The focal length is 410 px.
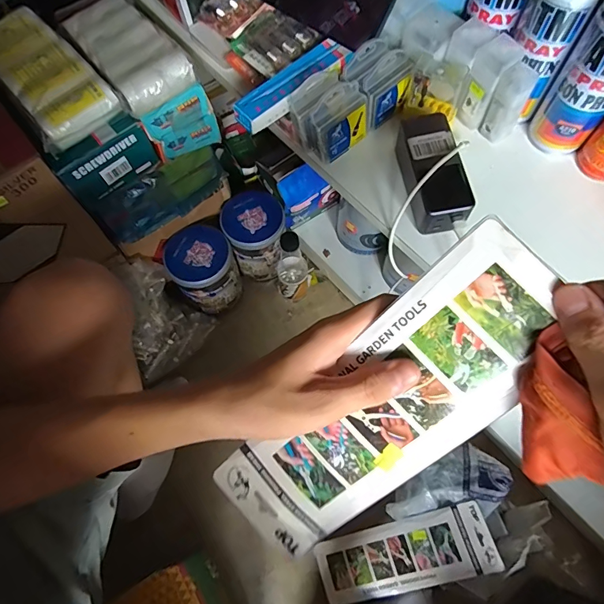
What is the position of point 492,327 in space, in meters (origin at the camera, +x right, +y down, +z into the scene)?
(0.105, 0.014, 0.227)

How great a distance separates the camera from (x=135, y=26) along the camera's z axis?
53.3cm

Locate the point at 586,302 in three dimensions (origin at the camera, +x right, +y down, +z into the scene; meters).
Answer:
(0.140, 0.000, 0.201)

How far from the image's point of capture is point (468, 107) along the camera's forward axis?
50.0cm

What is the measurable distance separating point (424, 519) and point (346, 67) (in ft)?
2.06

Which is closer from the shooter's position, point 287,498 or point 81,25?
point 287,498

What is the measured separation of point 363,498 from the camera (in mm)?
280

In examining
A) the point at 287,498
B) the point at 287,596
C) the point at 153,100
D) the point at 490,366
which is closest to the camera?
the point at 490,366

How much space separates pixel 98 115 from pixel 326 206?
0.44m

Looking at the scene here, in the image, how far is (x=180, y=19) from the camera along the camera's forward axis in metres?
0.61

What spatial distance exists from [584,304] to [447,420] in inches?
3.86

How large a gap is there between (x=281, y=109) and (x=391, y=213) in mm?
182

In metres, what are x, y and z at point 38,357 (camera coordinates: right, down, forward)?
(-0.204, 0.043, 0.317)

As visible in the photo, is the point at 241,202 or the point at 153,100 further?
the point at 241,202

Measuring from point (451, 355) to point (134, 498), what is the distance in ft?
1.86

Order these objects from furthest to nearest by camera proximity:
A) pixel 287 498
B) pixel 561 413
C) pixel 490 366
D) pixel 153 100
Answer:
pixel 153 100 → pixel 287 498 → pixel 490 366 → pixel 561 413

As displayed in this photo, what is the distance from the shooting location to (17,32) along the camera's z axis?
51.0 centimetres

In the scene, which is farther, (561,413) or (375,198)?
(375,198)

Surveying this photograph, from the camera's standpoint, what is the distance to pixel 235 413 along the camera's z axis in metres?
0.25

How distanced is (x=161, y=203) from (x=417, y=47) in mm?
416

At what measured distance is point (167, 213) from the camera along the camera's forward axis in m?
0.66

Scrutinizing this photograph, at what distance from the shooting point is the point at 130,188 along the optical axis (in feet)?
1.89

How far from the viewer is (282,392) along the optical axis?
0.25 metres
